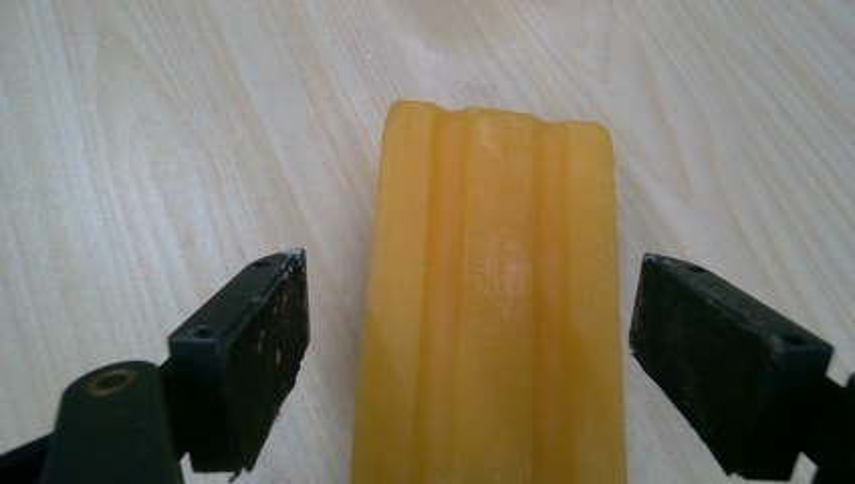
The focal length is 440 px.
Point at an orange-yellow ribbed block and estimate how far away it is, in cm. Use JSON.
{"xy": [491, 398], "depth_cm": 11.3}
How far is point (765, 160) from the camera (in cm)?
17.6
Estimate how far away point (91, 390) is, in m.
0.059
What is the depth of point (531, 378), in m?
0.116
